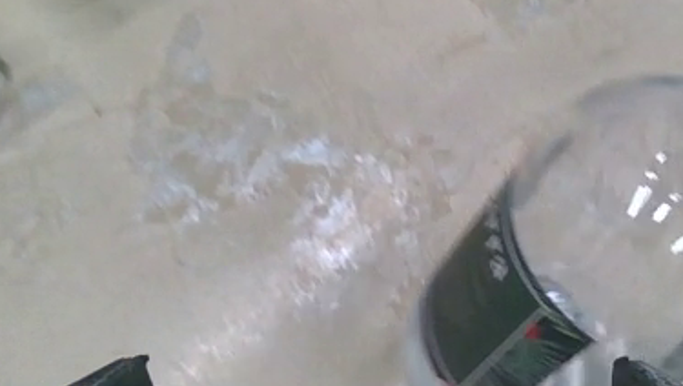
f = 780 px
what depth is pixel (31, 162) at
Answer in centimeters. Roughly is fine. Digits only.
38
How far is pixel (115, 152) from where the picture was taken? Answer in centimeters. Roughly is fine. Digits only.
39
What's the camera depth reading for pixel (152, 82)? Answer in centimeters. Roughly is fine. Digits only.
41
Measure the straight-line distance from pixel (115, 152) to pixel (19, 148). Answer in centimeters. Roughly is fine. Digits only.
4
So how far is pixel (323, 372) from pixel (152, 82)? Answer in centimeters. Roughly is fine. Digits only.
17
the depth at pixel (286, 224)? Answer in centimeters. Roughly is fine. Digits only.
39
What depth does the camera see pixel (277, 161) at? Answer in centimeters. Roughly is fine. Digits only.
40
